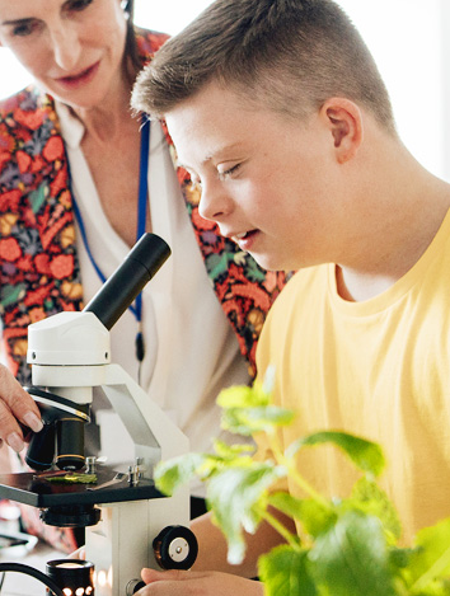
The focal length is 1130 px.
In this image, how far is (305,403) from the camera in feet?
4.44

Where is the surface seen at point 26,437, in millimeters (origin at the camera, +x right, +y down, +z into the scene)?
(-209, 147, 1196)

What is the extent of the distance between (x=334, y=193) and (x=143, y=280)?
0.22 meters

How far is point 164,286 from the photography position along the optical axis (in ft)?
5.30

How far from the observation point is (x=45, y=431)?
1.15m

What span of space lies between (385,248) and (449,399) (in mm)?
182

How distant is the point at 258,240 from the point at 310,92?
0.16 metres

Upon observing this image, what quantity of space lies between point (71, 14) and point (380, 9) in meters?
6.41

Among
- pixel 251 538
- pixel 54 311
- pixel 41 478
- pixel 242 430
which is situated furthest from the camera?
pixel 54 311

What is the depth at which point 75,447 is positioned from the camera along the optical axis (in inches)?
43.6

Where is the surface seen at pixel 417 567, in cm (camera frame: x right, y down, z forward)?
(10, 13, 58)

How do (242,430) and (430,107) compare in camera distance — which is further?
(430,107)

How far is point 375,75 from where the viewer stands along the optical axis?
1.26 meters

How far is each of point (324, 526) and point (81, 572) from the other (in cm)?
53

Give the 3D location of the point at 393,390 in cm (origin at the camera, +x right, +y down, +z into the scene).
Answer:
(17, 10, 119)

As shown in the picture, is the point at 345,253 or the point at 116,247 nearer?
the point at 345,253

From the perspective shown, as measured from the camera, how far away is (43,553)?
5.43 feet

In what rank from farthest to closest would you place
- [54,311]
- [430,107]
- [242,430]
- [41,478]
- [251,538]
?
1. [430,107]
2. [54,311]
3. [251,538]
4. [41,478]
5. [242,430]

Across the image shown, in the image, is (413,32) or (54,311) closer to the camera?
(54,311)

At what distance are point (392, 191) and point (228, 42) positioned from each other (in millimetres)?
234

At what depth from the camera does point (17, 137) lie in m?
1.63

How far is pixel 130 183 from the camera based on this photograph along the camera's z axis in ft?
5.46

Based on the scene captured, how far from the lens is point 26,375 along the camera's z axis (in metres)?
1.49
